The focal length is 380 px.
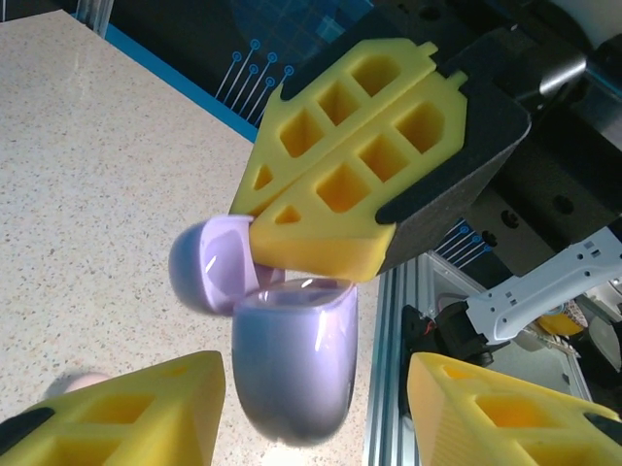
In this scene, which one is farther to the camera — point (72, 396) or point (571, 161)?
point (571, 161)

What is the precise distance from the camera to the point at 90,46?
615 millimetres

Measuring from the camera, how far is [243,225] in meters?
0.089

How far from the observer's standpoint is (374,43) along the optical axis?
0.310 ft

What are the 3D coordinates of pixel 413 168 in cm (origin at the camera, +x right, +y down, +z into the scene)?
(2.3, -1.4, 8.4)

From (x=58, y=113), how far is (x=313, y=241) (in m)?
0.554

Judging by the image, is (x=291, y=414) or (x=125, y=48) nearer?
(x=291, y=414)

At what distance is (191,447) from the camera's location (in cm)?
7.3

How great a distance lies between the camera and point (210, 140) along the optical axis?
2.116ft

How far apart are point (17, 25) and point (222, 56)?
0.303 m

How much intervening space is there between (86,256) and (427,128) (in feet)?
1.374

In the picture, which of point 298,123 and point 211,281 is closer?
point 211,281

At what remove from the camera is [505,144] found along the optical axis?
0.079m

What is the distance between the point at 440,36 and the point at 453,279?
0.810 metres

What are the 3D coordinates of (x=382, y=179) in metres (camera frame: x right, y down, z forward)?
(0.018, -0.013, 0.095)

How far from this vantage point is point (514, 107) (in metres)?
0.080

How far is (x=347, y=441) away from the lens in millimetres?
451
